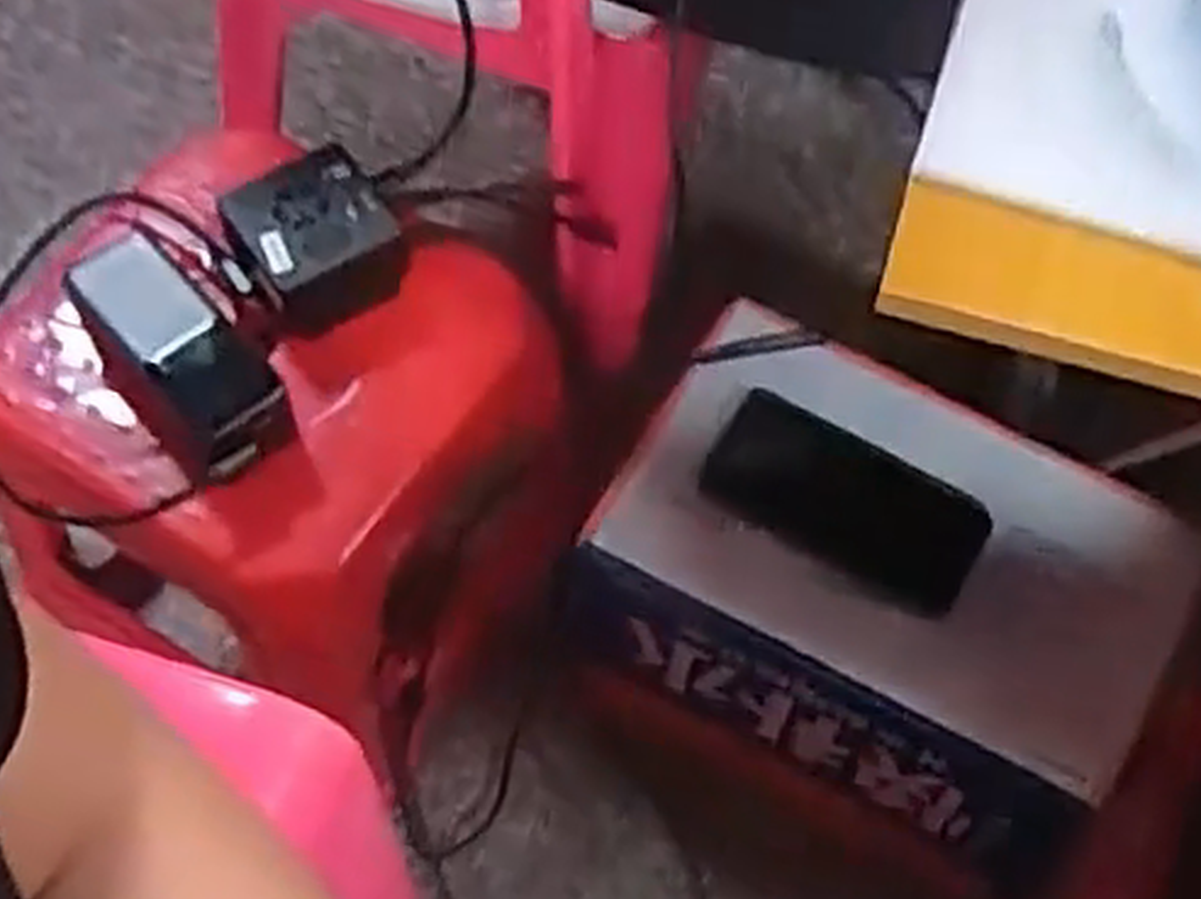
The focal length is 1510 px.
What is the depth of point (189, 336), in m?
0.760
